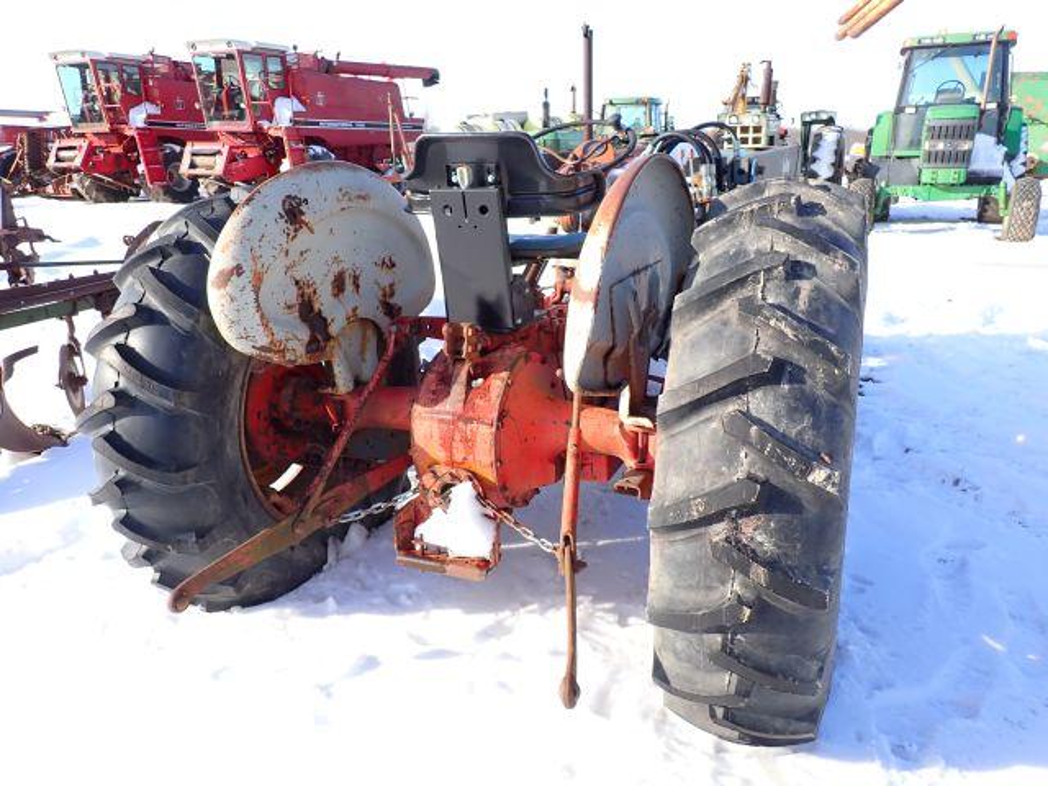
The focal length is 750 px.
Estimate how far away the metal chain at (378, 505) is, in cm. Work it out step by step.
Edge pixels: (340, 524), (418, 486)
True size: about 28.8 cm
Size in pixels = sqrt((418 - 340)^2 + (524 - 486)^2) = 87 px
Depth = focal length * true size / size in pixels = 750 * 28.8 / 87 = 248.3 cm
